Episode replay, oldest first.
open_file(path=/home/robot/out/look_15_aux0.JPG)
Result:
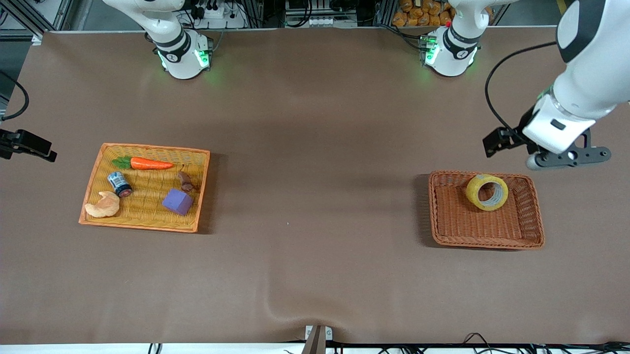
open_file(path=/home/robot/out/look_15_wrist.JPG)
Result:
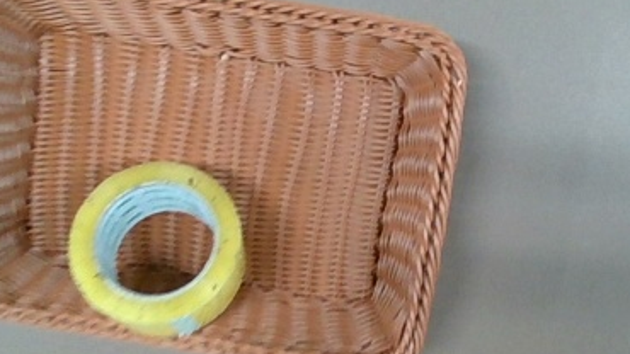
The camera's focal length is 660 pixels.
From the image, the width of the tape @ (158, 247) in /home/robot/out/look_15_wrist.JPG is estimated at four inches.
